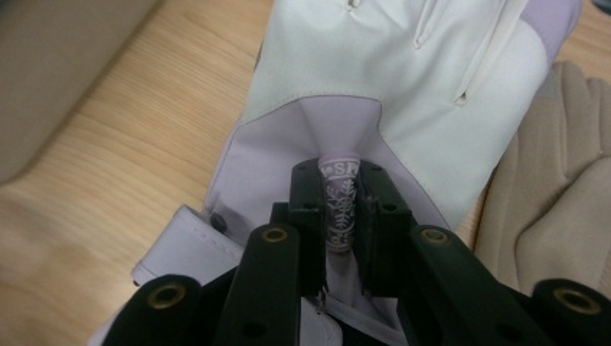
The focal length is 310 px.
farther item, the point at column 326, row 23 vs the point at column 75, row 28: the point at column 75, row 28
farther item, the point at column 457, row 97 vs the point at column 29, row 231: the point at column 29, row 231
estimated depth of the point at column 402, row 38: 9.6 centimeters
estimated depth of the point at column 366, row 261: 7.9 centimeters
